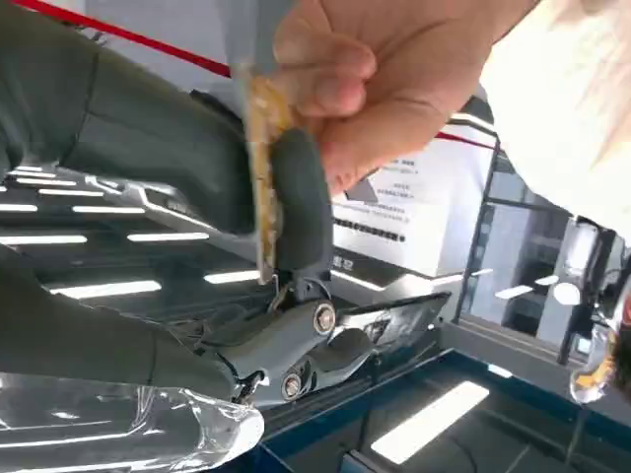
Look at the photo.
Estimate depth: point 546,105. In centimetres, please. Tell me briefly.

The depth is 54.6 cm.

Between point 546,105 and point 583,299, how far is it in centimetres? Tell me briefly.

Close to 125.9 cm.

Please report how much more distance separates the camera from point 583,299 than from point 610,111. In centimetres, please. Tell me briefly.

My estimate is 104.3 cm.

How far would I have to move to get from point 230,33 to point 580,39 in a straight line in centimetres? Tell me briefly.

approx 87.5 cm

